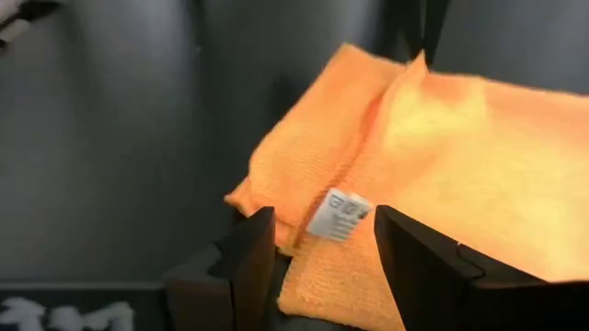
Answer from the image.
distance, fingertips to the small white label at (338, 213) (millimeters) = 19
